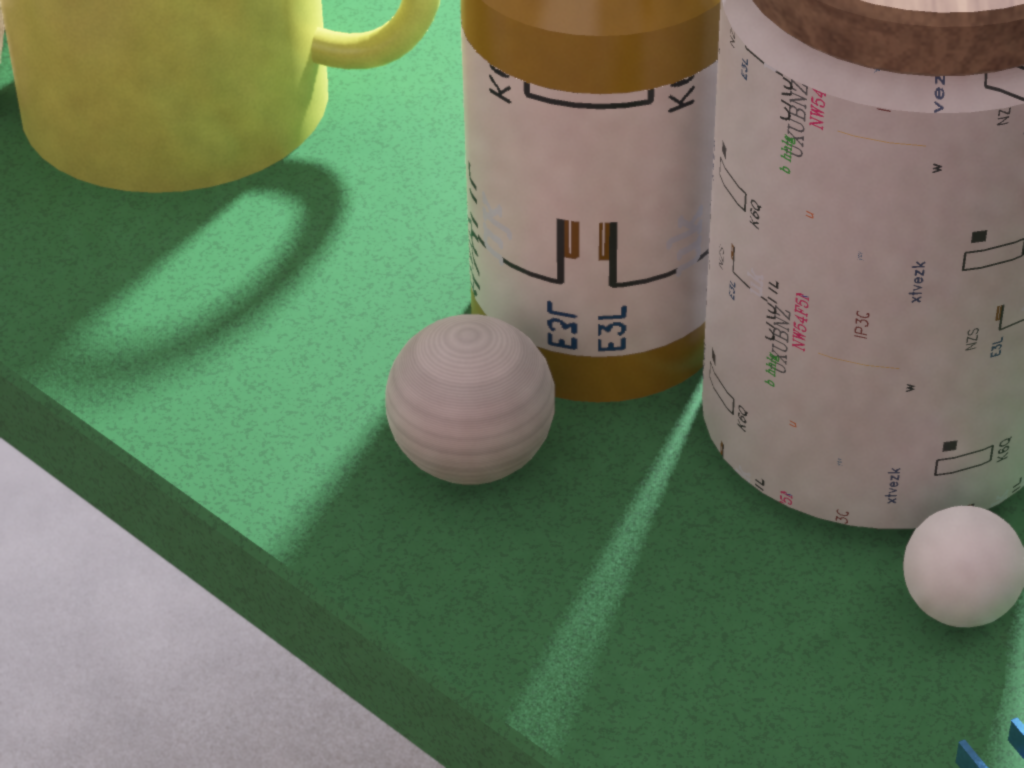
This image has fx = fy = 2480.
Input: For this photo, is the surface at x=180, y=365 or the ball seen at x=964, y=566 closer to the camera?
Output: ball seen at x=964, y=566
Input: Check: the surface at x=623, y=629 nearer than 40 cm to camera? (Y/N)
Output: N.
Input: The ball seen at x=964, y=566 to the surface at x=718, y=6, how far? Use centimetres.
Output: 13.4
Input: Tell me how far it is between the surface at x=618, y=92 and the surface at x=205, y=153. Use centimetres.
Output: 16.1
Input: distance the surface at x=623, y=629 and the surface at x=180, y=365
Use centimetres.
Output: 14.1
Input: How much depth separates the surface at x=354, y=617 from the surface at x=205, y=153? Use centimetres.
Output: 11.2
